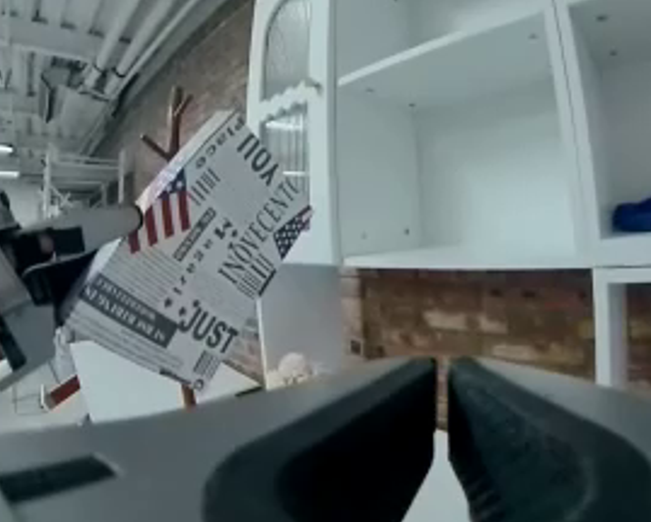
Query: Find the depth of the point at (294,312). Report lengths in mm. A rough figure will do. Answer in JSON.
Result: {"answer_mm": 920}
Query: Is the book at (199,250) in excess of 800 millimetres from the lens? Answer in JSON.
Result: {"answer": false}
